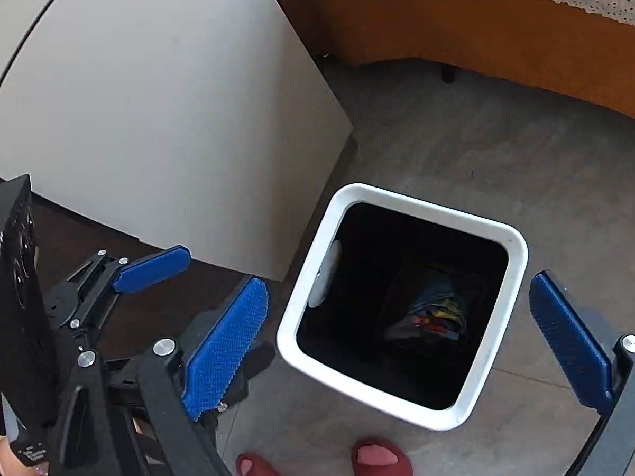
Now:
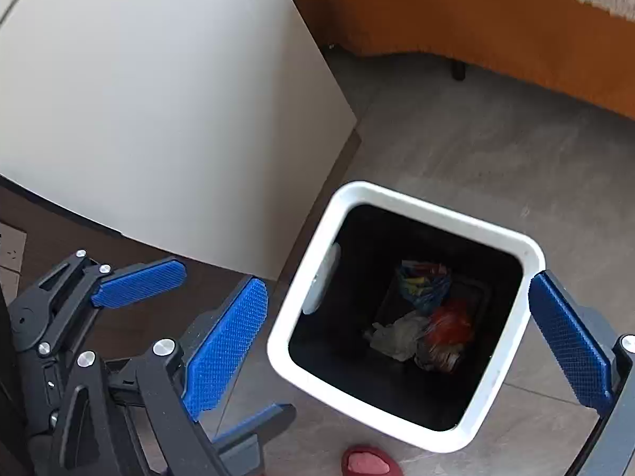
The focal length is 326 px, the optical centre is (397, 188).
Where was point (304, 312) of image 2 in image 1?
[309, 305]
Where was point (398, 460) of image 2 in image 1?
[406, 451]
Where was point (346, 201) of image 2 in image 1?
[344, 201]
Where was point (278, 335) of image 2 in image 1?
[286, 328]
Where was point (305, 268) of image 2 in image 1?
[308, 265]
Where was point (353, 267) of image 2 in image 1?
[354, 262]
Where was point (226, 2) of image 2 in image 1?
[225, 23]
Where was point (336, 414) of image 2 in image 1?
[344, 408]
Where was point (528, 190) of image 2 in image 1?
[519, 185]
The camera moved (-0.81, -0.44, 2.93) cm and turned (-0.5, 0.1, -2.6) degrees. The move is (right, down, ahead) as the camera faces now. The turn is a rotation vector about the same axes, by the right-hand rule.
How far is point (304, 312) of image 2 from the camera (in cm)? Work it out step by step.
In image 1: (309, 305)
Lens distortion: too large to triangulate
Depth ~ 29.1 cm
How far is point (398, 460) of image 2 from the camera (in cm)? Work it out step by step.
In image 1: (406, 451)
Lens distortion: too large to triangulate
Depth ~ 43.2 cm
